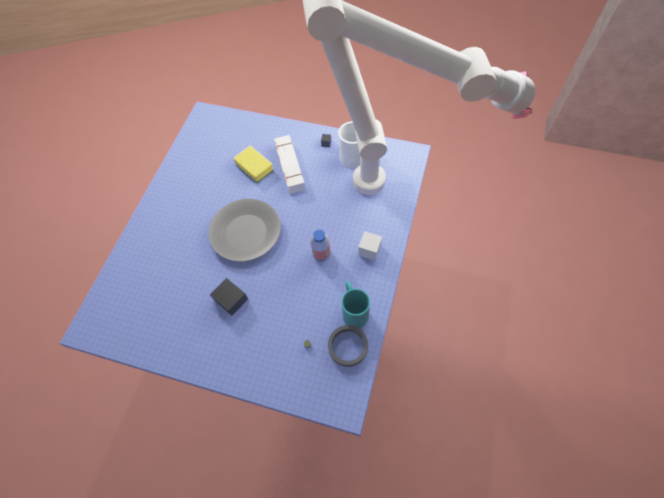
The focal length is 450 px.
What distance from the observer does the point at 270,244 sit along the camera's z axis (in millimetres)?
1199

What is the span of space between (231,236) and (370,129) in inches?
18.52

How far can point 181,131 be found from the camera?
1423 mm

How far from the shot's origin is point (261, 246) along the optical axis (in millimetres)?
1207

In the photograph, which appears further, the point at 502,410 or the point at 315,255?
the point at 502,410

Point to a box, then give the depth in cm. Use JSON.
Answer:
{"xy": [290, 164], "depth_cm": 129.6}

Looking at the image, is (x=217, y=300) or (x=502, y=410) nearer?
(x=217, y=300)

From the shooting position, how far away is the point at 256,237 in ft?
4.026

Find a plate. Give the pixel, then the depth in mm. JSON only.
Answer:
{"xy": [244, 229], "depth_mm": 1241}

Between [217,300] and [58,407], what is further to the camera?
[58,407]

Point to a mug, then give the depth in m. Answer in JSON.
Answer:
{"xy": [355, 305], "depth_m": 1.124}

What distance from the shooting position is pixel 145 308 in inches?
45.32

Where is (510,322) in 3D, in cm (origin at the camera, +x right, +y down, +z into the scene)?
(75.8, 31.3, 193.1)

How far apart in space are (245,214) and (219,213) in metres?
0.070

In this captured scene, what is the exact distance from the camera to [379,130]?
111.6cm

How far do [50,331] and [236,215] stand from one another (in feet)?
4.318

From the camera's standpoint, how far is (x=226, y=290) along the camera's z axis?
3.681ft

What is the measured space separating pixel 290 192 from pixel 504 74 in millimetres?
626

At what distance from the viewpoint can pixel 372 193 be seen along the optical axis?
4.166ft

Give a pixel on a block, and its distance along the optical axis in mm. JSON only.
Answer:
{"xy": [229, 296], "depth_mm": 1113}

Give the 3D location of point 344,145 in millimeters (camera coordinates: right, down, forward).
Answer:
(33, -285, 1249)
